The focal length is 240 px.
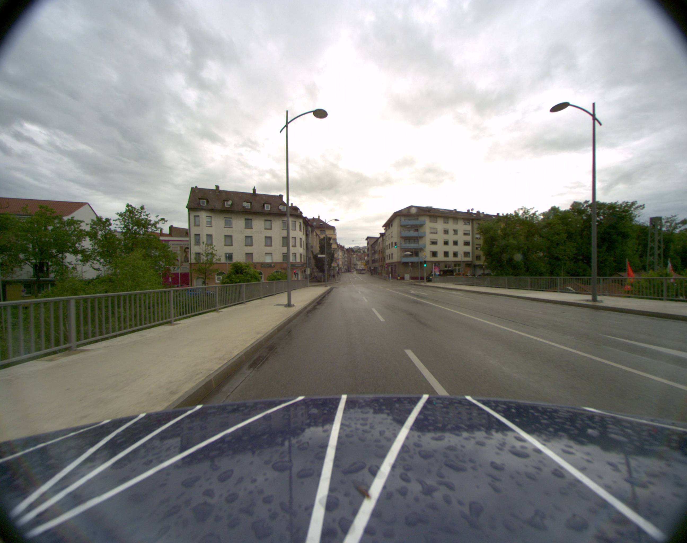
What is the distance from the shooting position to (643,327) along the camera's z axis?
8302 millimetres

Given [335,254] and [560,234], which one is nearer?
[560,234]

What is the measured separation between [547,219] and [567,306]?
5439 centimetres

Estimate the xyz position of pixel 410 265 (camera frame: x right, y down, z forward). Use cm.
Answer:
(1609, -206, 5890)

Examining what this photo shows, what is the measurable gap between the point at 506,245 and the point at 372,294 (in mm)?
29460

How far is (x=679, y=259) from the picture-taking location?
74.7 metres

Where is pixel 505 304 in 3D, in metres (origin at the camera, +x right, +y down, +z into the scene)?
(10.29, 1.95, 15.44)

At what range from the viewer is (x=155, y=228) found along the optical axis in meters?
29.6

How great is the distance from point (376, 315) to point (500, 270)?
41.3 metres

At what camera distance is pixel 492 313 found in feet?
39.1

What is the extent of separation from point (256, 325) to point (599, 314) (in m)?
13.8

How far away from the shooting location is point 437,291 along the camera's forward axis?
90.2ft

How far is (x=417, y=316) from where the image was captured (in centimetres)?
1153

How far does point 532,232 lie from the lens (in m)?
48.4

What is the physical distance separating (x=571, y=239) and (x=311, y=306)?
6889 cm

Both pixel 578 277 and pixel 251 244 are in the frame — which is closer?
pixel 251 244

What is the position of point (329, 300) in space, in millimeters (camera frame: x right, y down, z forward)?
(-1022, 1703, 15756)

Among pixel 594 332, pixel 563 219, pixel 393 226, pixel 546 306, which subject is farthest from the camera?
pixel 393 226

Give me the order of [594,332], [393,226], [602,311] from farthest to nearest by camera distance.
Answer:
1. [393,226]
2. [602,311]
3. [594,332]

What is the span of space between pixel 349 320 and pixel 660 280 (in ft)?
66.1

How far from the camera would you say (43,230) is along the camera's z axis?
24652 mm

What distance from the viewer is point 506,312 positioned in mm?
12389

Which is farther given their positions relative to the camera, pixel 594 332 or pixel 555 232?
pixel 555 232
